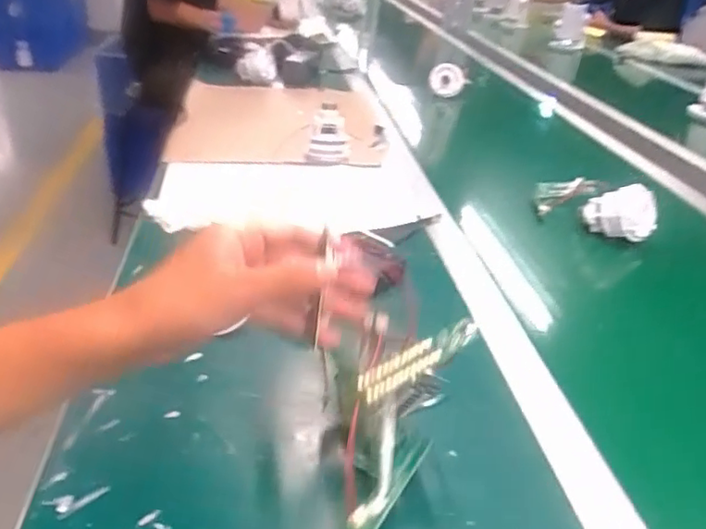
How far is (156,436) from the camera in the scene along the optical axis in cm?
42.9

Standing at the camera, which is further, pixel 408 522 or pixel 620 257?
pixel 620 257

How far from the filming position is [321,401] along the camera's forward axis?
454 mm

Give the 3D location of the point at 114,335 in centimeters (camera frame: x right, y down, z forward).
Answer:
(-13.5, 4.0, 34.6)

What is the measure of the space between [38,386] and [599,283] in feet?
2.152

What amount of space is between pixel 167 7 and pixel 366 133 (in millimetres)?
987

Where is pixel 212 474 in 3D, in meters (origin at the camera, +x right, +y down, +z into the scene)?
(-0.093, 0.139, 0.405)

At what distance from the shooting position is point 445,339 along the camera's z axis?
37.1cm

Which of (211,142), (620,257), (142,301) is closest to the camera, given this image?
(142,301)

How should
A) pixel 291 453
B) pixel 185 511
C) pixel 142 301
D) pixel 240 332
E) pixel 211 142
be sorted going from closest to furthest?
pixel 142 301 → pixel 185 511 → pixel 291 453 → pixel 240 332 → pixel 211 142

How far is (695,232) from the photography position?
27.41 inches

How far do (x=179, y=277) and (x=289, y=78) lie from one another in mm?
1055

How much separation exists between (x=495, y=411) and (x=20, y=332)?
32.5cm

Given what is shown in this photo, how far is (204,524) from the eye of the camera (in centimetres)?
37.3

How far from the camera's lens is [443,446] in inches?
17.21

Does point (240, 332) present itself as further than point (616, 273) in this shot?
No

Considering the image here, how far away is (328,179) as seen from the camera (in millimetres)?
910

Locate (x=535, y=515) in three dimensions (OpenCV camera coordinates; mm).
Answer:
(117, 161, 393)

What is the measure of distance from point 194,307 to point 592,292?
1.965 feet

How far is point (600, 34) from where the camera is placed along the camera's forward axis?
1.751 metres

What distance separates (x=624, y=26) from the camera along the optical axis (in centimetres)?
175.4

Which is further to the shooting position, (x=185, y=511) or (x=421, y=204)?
(x=421, y=204)

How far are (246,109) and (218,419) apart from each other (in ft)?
3.078
